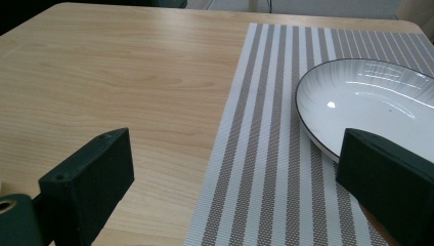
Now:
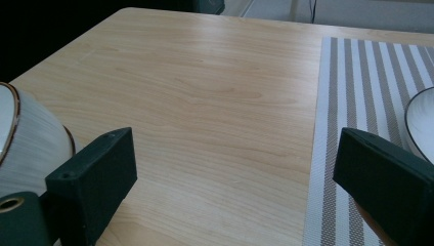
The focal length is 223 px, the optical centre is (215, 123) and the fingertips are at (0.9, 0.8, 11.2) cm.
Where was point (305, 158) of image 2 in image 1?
[211, 135]
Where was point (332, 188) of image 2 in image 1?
[230, 159]
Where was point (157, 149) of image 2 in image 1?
[70, 138]
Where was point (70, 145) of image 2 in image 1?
out of view
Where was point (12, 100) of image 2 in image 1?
out of view
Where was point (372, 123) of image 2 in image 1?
[278, 99]
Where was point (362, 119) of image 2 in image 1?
[270, 96]
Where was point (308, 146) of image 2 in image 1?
[216, 123]
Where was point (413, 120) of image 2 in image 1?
[307, 93]
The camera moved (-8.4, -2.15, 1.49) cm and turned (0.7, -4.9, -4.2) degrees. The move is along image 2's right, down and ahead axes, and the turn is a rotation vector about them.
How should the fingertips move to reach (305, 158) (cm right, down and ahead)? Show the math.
Match in image 1: (211, 135)
Lens distortion: small
Corrected for the turn = (211, 135) rotated by (-0.7, 4.9, 4.2) degrees = (229, 138)
Parallax in x = 229 - 305 = -76 px
Pixels from centre = 229 - 215 = 14 px
Depth = (focal length × move right - pixels from centre × move ahead) / parallax = (223 × (-8.4) - 14 × 1.49) / (-76) = (-1873.2 - 20.86) / (-76) = -1894.06 / (-76) = 24.9 cm
Right of the camera = (x - centre x) × depth / focal length = (305 - 215) × 24.9 / 223 = 10.0 cm
Down from the camera = (y - centre y) × depth / focal length = (158 - 123) × 24.9 / 223 = 3.9 cm
From the fingertips = (right, down, depth) - fingertips = (10.0, 3.9, 24.9) - (0.9, 0.8, 11.2) = (9.1, 3.1, 13.7) cm
Would closing now pinch that exact spot? no
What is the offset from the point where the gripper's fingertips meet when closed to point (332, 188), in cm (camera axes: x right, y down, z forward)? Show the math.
Match in image 1: (230, 159)
Lens distortion: small
Corrected for the turn = (230, 159) rotated by (-0.7, 4.9, 4.2) degrees = (247, 164)
Parallax in x = 247 - 332 = -85 px
Pixels from centre = 247 - 215 = 32 px
Depth = (focal length × move right - pixels from centre × move ahead) / parallax = (223 × (-8.4) - 32 × 1.49) / (-85) = (-1873.2 - 47.68) / (-85) = -1920.88 / (-85) = 22.6 cm
Right of the camera = (x - centre x) × depth / focal length = (332 - 215) × 22.6 / 223 = 11.9 cm
Down from the camera = (y - centre y) × depth / focal length = (188 - 123) × 22.6 / 223 = 6.6 cm
From the fingertips = (right, down, depth) - fingertips = (11.9, 6.6, 22.6) - (0.9, 0.8, 11.2) = (11.0, 5.8, 11.4) cm
Would closing now pinch that exact spot? no
